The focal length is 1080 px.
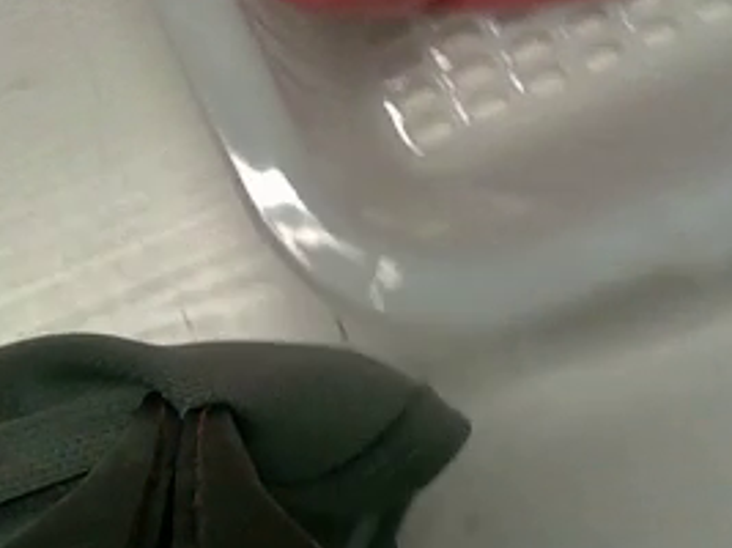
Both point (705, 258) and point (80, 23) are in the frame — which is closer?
point (705, 258)

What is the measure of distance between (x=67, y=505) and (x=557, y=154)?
209 millimetres

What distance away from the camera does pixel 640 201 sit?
0.181 meters

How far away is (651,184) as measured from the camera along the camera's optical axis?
7.26 inches

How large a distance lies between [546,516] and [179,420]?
0.551ft

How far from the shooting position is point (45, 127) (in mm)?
279

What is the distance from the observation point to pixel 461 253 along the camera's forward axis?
178 millimetres

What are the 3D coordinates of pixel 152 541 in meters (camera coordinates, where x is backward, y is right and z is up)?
(-0.092, -0.019, -0.023)

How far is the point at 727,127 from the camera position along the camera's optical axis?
0.288 meters

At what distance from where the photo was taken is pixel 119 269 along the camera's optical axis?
0.907 ft

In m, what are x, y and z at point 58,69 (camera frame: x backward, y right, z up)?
(-0.281, -0.082, 0.055)

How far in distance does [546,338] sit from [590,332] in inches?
0.44

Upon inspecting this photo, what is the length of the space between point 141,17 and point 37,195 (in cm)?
5.5

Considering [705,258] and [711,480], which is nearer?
[705,258]

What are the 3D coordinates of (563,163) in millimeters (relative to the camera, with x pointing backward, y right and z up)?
(-285, 50, 28)

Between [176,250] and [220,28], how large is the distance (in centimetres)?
10.7

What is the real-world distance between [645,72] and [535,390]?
86mm

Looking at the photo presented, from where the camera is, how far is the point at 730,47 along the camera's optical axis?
28.9 cm

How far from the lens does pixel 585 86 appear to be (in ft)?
0.936

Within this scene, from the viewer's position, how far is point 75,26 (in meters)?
0.282

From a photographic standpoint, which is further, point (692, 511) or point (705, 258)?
point (692, 511)
